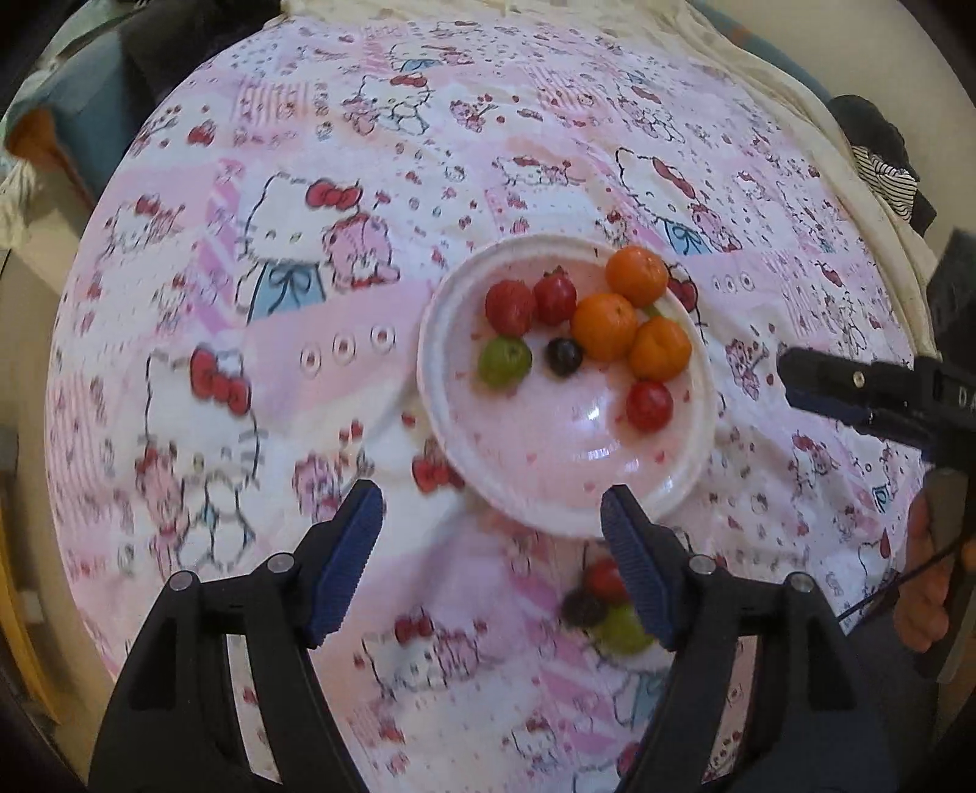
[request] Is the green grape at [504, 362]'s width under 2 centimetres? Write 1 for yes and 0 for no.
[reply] 0
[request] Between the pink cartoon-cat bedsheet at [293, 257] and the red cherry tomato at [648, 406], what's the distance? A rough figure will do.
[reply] 24 centimetres
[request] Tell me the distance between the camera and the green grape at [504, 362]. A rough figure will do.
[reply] 21 centimetres
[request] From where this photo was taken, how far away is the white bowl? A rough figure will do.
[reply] 20 centimetres
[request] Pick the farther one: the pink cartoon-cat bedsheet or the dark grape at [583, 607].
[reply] the pink cartoon-cat bedsheet
